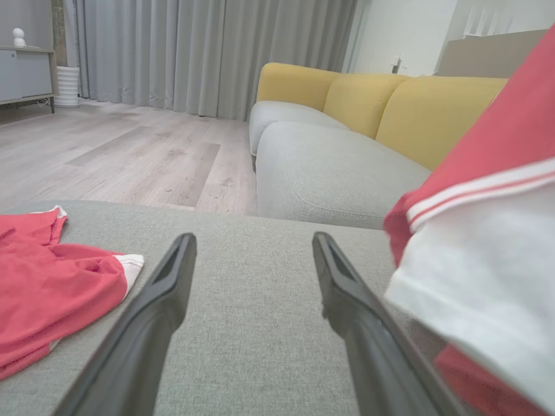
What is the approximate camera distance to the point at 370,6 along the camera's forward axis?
2.863 m

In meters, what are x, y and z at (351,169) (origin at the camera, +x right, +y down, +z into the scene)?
(0.192, -0.101, 0.800)

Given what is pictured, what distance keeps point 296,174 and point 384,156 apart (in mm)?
409

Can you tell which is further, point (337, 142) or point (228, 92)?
point (228, 92)

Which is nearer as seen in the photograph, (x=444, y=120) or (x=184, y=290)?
(x=184, y=290)

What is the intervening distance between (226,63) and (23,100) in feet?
6.736

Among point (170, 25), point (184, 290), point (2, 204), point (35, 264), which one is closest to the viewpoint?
point (184, 290)

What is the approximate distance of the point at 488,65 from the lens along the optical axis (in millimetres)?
1382

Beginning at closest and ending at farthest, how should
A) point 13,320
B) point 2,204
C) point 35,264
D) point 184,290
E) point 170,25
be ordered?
point 184,290 → point 13,320 → point 35,264 → point 2,204 → point 170,25

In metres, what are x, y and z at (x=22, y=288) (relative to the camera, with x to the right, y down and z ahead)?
(-0.182, 0.057, 0.192)

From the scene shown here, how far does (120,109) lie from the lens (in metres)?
2.987

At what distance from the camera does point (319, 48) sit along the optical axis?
134.41 inches

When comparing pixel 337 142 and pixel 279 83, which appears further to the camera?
pixel 279 83

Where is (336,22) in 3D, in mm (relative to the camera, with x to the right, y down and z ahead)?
(640, -2028, 3336)

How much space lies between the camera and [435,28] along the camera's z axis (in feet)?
5.936

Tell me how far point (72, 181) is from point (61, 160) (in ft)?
1.047

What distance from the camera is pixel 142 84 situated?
3.343 m

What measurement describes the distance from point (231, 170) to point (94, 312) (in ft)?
5.303

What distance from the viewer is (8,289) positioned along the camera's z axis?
7.45 inches

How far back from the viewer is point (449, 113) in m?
1.111

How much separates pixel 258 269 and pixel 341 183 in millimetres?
453

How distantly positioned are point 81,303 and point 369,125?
1.762m

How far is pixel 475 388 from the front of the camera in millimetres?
205
